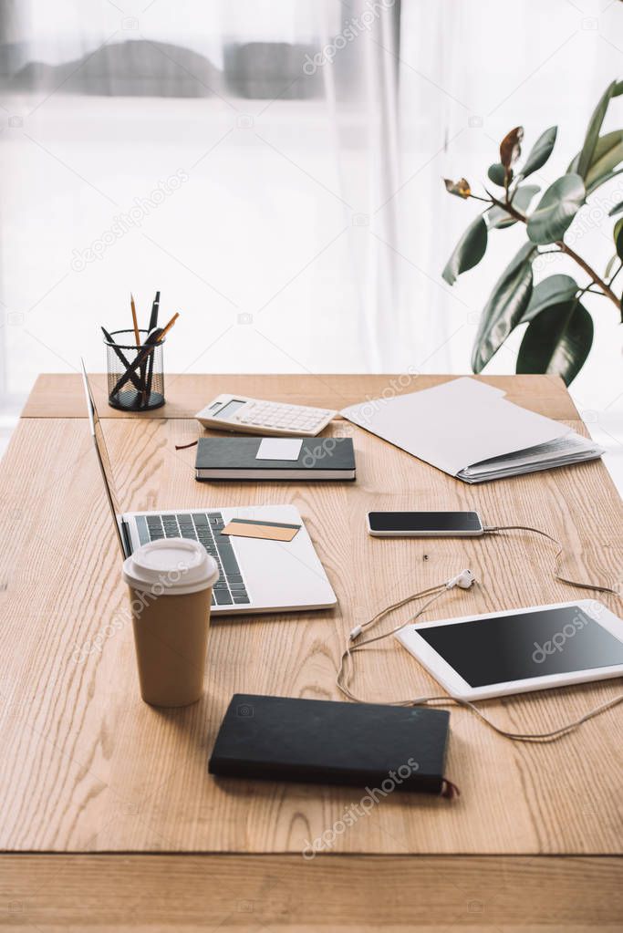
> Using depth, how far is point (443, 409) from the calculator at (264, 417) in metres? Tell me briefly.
About 0.26 m apart.
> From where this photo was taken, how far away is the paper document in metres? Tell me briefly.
1.98 m, roughly.
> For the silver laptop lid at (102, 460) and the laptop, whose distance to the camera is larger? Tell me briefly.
The laptop, I'd say.
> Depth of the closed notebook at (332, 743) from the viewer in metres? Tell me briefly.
Roughly 1.31 m from the viewpoint.
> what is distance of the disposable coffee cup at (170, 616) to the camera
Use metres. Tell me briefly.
Close to 1.34 m.
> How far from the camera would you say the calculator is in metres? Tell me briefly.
About 2.03 m.
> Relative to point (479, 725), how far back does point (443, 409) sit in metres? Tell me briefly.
Close to 0.71 m.
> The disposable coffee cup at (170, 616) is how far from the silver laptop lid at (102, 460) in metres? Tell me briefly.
~0.16 m
